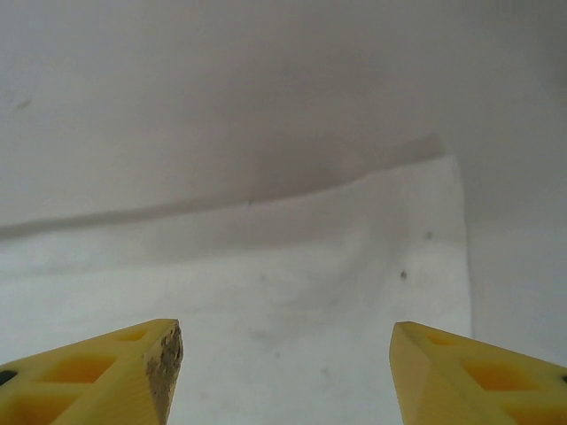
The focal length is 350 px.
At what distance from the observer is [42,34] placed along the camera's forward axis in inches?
4.88

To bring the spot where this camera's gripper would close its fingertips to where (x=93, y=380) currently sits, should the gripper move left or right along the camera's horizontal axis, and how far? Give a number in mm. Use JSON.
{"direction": "left", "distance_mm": 42}

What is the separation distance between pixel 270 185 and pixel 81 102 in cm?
7.5

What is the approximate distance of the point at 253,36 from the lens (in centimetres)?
12.1

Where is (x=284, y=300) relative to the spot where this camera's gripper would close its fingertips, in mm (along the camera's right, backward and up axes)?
(0, -37, 0)

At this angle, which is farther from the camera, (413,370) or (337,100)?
(337,100)

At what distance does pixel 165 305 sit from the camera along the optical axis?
13.3 cm

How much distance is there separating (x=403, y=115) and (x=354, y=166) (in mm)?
24

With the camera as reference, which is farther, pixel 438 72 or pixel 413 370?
pixel 438 72

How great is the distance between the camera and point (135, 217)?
0.427ft

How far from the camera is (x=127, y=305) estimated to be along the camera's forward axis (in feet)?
0.440

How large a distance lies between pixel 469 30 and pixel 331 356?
0.415 feet

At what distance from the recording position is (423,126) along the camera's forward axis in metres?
0.122

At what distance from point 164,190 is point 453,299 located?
114mm

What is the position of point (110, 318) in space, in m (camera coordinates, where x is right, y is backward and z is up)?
(-0.067, -0.135, -0.041)

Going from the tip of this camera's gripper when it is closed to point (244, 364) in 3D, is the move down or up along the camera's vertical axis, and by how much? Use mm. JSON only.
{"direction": "down", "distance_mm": 25}

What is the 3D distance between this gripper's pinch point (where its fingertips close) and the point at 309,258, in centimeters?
4.0

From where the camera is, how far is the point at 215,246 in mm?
130

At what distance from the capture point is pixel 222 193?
128mm

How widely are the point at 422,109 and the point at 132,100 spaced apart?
0.103 metres

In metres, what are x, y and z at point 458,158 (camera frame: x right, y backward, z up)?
(0.062, -0.122, 0.019)

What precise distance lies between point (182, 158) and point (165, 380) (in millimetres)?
74

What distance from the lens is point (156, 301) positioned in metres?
0.133

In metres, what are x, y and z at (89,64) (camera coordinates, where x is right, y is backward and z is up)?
(-0.070, -0.124, 0.054)
